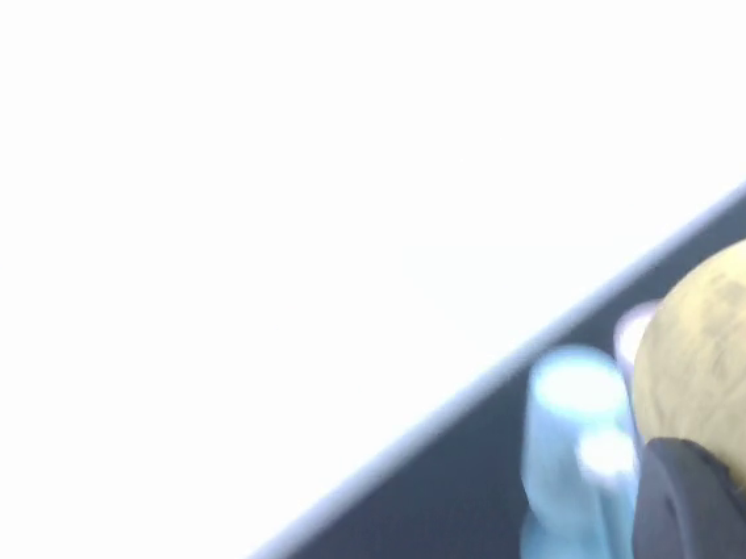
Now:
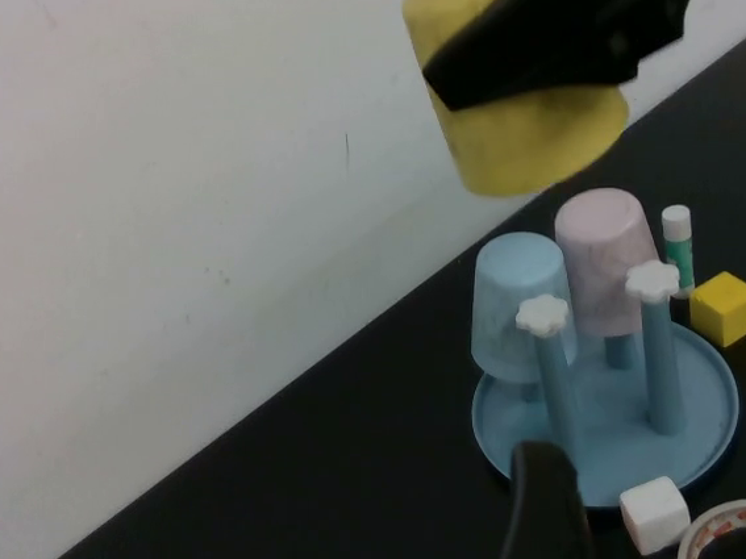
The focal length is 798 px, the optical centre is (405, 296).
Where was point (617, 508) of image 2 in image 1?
out of view
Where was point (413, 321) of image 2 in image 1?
[459, 446]
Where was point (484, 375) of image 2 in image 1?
[536, 512]
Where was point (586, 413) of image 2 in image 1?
out of view
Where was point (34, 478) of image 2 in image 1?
out of view
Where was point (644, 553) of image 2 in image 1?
out of view
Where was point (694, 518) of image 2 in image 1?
out of view
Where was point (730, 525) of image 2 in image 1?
out of view
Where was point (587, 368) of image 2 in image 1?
hidden
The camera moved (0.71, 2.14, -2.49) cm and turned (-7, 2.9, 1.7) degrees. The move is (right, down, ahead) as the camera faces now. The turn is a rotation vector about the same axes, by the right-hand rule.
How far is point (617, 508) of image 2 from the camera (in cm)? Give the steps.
In image 1: out of view, so can't triangulate
Estimated depth ≈ 54.3 cm
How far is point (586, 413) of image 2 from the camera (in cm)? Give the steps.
In image 1: out of view, so can't triangulate
Estimated depth ≈ 62.2 cm
